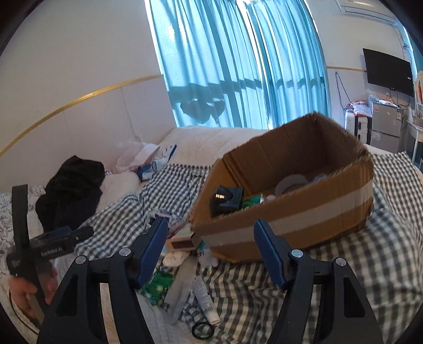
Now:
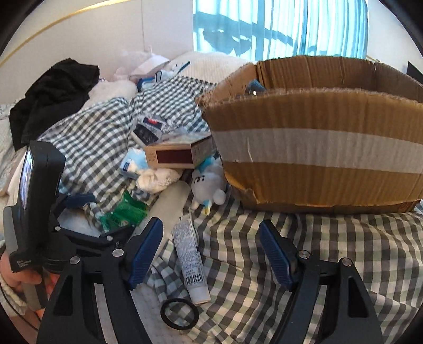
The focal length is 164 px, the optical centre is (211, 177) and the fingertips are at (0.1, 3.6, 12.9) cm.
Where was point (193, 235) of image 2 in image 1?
[204, 287]
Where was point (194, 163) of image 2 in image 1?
[195, 246]
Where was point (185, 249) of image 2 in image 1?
[200, 295]
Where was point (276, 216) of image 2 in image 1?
[253, 265]
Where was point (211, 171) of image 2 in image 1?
[207, 248]
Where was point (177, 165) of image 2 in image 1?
[185, 249]
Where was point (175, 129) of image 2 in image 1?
[179, 220]
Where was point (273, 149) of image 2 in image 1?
[240, 237]
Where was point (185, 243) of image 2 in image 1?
[200, 292]
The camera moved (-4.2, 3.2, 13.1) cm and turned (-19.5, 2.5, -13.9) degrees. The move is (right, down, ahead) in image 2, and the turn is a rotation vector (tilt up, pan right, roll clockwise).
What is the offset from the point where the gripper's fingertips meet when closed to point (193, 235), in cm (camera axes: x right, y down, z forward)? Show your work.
Match in image 1: (204, 287)
Lens distortion: too large to triangulate
Depth ≈ 18.4 cm
Right of the camera ≈ -2.0 cm
Down from the camera ≈ 6.8 cm
Offset = (right, down, depth) - fingertips = (-2.0, 6.8, 18.4) - (0.1, 3.6, 12.9) = (-2.1, 3.2, 5.5) cm
Between the fingers? no
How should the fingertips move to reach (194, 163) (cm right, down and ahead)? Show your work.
Match in image 1: (195, 246)
Lens distortion: too large to triangulate
Depth ≈ 18.9 cm
Right of the camera = (x - centre x) · depth / focal length = (194 - 211) · 18.9 / 164 = -2.0 cm
Down from the camera = (y - centre y) · depth / focal length = (163 - 177) · 18.9 / 164 = -1.6 cm
Offset = (right, down, depth) - fingertips = (-2.0, -1.6, 18.9) - (0.1, 3.6, 12.9) = (-2.1, -5.2, 6.0) cm
Between the fingers? no
